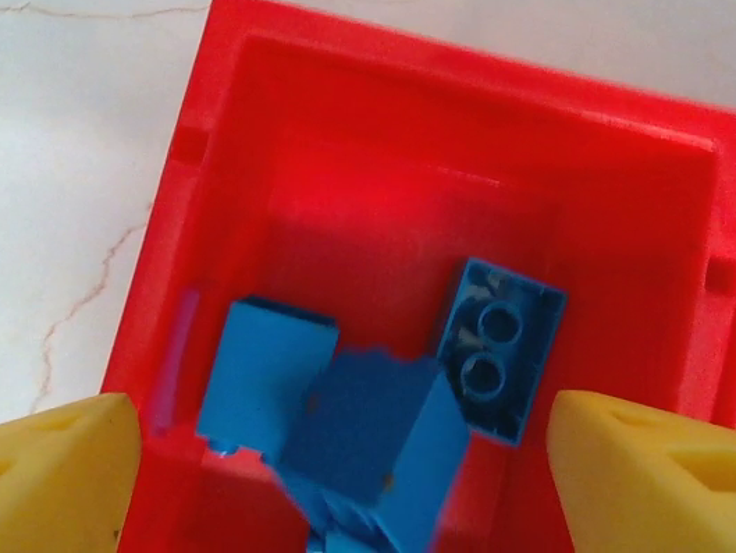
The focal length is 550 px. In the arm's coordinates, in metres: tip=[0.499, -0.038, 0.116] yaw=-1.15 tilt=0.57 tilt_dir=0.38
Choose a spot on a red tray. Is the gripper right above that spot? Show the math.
Red tray: pixel (349, 156)
Spot straight below the gripper: (337, 373)
Gap right in the picture ~ 0.006 m
Gap up in the picture ~ 0.066 m
Picture right, in the arm's axes = (cos(yaw), sin(yaw)) = (cos(-1.15), sin(-1.15)) = (0.408, -0.913)
Picture up, in the arm's axes = (-sin(yaw), cos(yaw)) = (0.913, 0.408)
Move = gap right * picture right + gap up * picture up = 0.006 * (0.408, -0.913) + 0.066 * (0.913, 0.408) = (0.063, 0.021) m
Target = tip + move = (0.499, -0.038) + (0.063, 0.021) = (0.562, -0.017) m
Distance to move = sqrt(0.063**2 + 0.021**2) = 0.066 m
Lined up (within 0.02 m)? 0.066 >= 0.02, so no
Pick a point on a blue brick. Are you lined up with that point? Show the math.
Blue brick: pixel (377, 442)
Spot straight below the gripper: (337, 373)
Gap right in the picture ~ 0.009 m
Gap up in the picture ~ -0.014 m
Picture right, in the arm's axes = (cos(yaw), sin(yaw)) = (cos(-1.15), sin(-1.15)) = (0.408, -0.913)
Picture up, in the arm's axes = (-sin(yaw), cos(yaw)) = (0.913, 0.408)
Move = gap right * picture right + gap up * picture up = 0.009 * (0.408, -0.913) + (-0.014) * (0.913, 0.408) = (-0.009, -0.014) m
Target = tip + move = (0.499, -0.038) + (-0.009, -0.014) = (0.490, -0.052) m
Distance to move = sqrt((-0.009)**2 + (-0.014)**2) = 0.017 m
Lined up (within 0.02 m)? 0.017 < 0.02, so yes
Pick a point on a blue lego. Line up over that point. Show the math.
Blue lego: pixel (494, 337)
Spot straight below the gripper: (337, 373)
Gap right in the picture ~ 0.047 m
Gap up in the picture ~ 0.006 m
Picture right, in the arm's axes = (cos(yaw), sin(yaw)) = (cos(-1.15), sin(-1.15)) = (0.408, -0.913)
Picture up, in the arm's axes = (-sin(yaw), cos(yaw)) = (0.913, 0.408)
Move = gap right * picture right + gap up * picture up = 0.047 * (0.408, -0.913) + 0.006 * (0.913, 0.408) = (0.025, -0.040) m
Target = tip + move = (0.499, -0.038) + (0.025, -0.040) = (0.524, -0.078) m
Distance to move = sqrt(0.025**2 + (-0.040)**2) = 0.047 m
Lined up to begin with (within 0.02 m)? 0.047 >= 0.02, so no
